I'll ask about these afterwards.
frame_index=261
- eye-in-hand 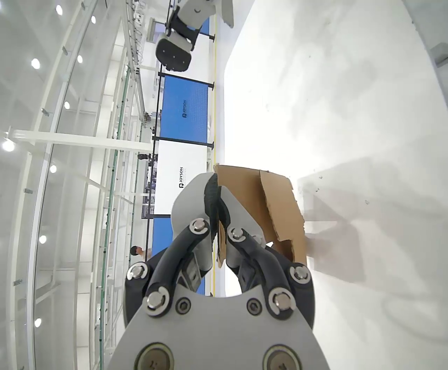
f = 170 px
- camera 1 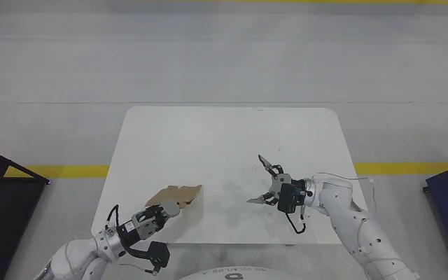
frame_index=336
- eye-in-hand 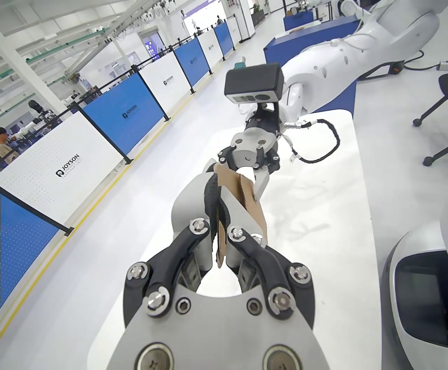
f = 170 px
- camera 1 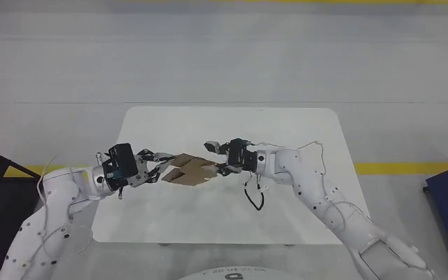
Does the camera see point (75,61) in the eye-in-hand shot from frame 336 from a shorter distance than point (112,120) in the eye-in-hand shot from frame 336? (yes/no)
no
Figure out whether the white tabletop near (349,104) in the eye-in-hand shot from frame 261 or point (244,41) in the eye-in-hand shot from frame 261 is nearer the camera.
The white tabletop near (349,104) in the eye-in-hand shot from frame 261 is closest.
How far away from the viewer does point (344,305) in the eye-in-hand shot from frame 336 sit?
I'd say 10.8 inches.
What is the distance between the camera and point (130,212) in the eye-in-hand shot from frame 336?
Somewhere near 78.9 inches.
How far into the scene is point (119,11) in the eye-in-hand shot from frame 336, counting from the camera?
I'd say 187.4 inches.
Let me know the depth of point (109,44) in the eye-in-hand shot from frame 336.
About 185.8 inches from the camera.
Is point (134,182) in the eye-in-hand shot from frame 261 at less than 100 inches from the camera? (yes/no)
no
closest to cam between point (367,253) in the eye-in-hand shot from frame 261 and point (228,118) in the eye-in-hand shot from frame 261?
Point (367,253) in the eye-in-hand shot from frame 261 is closest.
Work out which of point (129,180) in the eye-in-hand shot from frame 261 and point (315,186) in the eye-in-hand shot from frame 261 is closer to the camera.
Point (315,186) in the eye-in-hand shot from frame 261 is closer to the camera.
